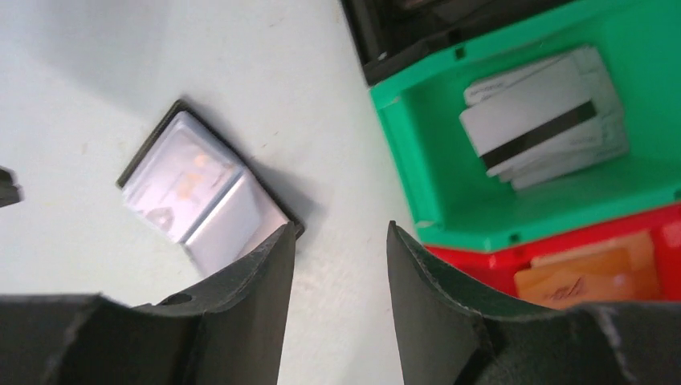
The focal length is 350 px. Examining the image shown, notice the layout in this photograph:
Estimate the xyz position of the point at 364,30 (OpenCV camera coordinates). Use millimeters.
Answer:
(14, -112, 236)

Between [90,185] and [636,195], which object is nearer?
[636,195]

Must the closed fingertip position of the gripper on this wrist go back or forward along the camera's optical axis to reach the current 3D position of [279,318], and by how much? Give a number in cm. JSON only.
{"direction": "back", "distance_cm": 3.7}

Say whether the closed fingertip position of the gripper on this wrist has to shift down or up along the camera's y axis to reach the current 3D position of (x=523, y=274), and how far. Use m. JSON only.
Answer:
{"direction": "down", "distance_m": 0.051}

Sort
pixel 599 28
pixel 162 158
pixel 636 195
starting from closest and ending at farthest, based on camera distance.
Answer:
pixel 636 195 < pixel 599 28 < pixel 162 158

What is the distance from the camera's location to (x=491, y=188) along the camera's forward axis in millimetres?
274

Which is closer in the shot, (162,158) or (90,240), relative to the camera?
(162,158)

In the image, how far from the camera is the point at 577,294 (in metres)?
0.280

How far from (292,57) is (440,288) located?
9.64 inches

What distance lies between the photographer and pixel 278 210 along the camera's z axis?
0.978 ft

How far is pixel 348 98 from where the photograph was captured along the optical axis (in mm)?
278

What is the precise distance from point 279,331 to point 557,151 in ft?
0.810

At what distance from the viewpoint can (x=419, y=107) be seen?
26.1 cm

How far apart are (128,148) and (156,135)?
3.7cm

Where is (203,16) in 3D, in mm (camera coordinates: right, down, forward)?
(-114, -144, 281)

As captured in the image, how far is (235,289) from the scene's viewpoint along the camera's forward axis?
0.079 metres

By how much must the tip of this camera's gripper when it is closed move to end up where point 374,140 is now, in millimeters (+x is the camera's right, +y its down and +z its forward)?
(27, -59, 132)

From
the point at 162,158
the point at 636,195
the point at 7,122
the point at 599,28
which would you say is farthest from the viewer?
the point at 7,122

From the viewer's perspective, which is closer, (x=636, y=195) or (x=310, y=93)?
(x=636, y=195)

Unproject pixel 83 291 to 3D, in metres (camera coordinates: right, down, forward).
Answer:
(-0.270, 0.103, 0.356)

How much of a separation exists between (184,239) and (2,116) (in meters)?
0.216

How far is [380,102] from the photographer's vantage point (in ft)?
0.785

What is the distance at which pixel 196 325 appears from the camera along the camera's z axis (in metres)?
0.048

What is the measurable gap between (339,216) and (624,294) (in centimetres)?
23.8

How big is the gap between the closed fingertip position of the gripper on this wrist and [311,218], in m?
0.155

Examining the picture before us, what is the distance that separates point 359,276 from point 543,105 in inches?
7.90

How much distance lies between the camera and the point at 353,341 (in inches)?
12.65
